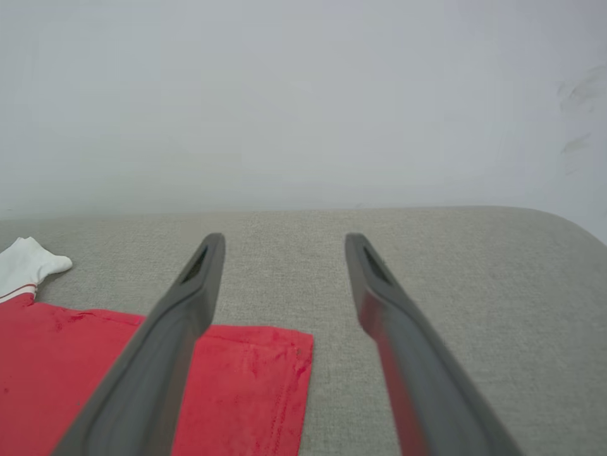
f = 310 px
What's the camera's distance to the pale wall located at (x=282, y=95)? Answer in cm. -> I'd say 49.3 centimetres.
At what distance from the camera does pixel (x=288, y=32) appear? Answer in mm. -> Depth: 444 millimetres.
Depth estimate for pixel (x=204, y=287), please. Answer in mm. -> I'd estimate 83 millimetres.
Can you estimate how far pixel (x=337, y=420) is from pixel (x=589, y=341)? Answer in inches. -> About 8.2 inches, straight-line.
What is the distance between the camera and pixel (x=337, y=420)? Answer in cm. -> Maybe 20.0 centimetres.
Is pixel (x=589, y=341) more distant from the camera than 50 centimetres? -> nope
